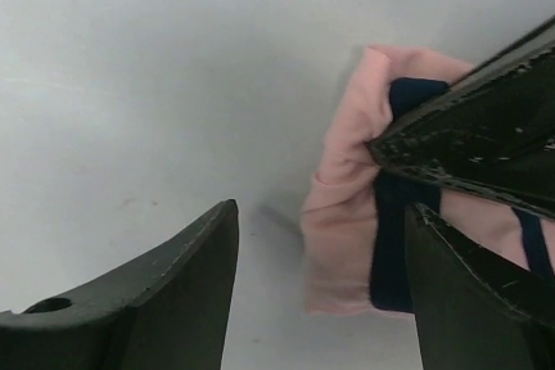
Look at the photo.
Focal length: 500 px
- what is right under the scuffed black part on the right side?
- The pink and navy striped cloth is under it.
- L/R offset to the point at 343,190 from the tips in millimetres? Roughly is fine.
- 8 mm to the right.
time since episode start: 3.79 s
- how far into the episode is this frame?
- It's 3.79 s into the episode.
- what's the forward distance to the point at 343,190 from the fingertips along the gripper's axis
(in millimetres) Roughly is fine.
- About 12 mm.
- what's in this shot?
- A folded or bunched pink cloth with dark navy stripes lies on a pale surface, with black gripper fingers at the bottom and a scuffed black part reaching in from the right.
